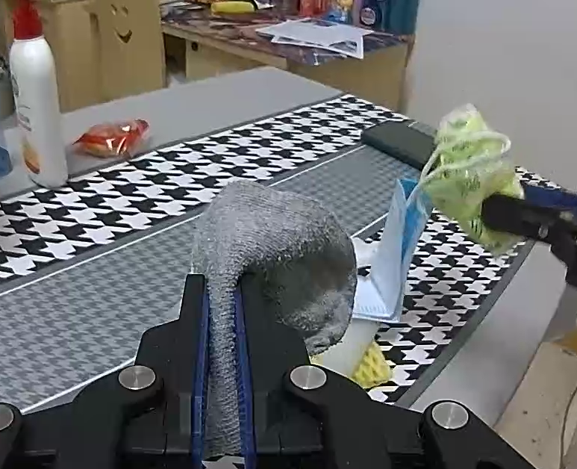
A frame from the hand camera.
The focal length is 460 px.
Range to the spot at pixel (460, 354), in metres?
It's roughly 0.301 metres from the lens.
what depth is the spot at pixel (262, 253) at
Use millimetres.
I'd estimate 129 millimetres.
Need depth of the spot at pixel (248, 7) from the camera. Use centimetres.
120.3 centimetres, roughly.
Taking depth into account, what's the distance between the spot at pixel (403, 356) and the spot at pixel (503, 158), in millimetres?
Around 146 millimetres, point to point.
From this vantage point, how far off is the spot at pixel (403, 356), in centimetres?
The spot at pixel (403, 356) sits about 29.7 centimetres away.
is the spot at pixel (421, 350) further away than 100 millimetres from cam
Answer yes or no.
Yes.
